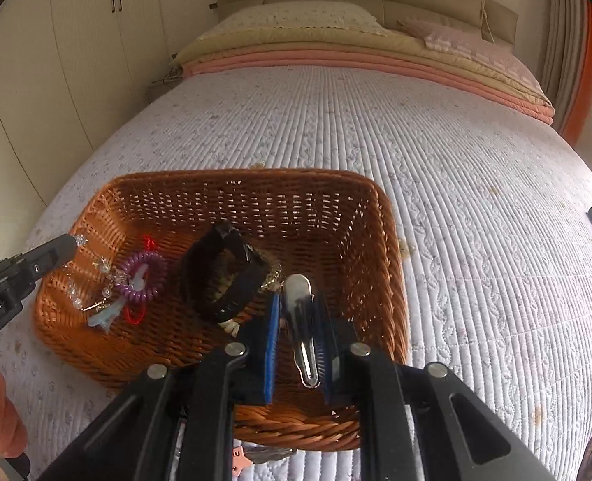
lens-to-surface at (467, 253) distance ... 22.4 cm
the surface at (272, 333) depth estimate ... 8.8 cm
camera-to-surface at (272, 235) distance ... 23.0 cm
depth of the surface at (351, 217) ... 20.6 cm
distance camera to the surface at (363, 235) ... 18.4 cm
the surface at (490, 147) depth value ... 39.0 cm
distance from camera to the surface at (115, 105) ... 103.2 cm
